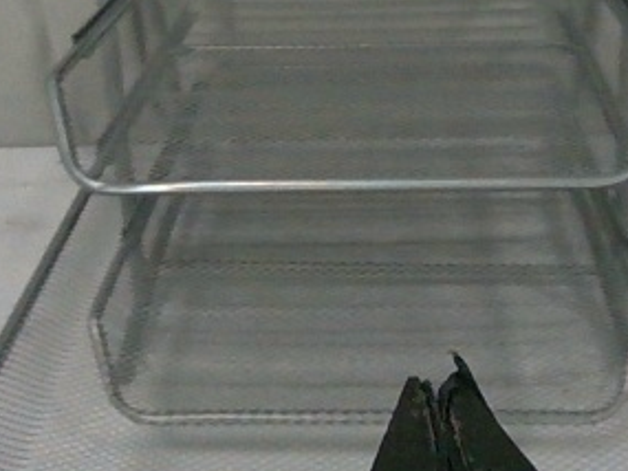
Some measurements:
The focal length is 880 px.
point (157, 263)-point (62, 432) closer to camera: point (62, 432)
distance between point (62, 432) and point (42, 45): 427 mm
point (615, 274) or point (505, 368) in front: point (615, 274)
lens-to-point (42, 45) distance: 676 mm
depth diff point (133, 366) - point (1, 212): -187 mm
